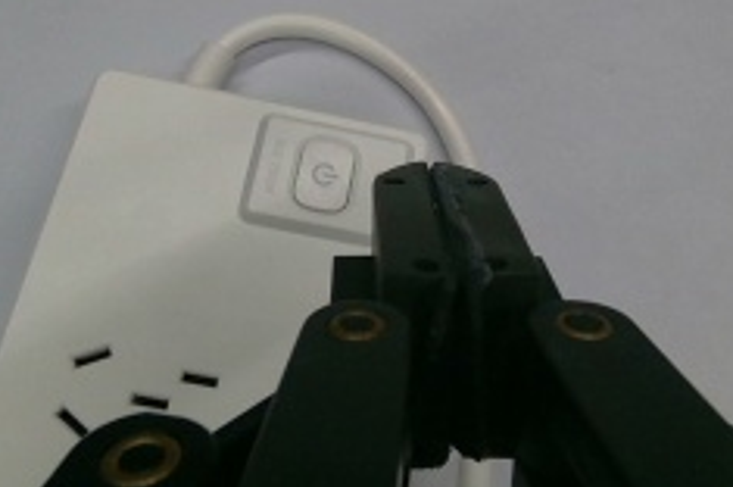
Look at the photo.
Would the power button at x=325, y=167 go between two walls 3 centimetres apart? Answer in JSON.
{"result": true}
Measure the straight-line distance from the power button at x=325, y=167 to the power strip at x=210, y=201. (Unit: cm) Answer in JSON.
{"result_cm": 2.8}
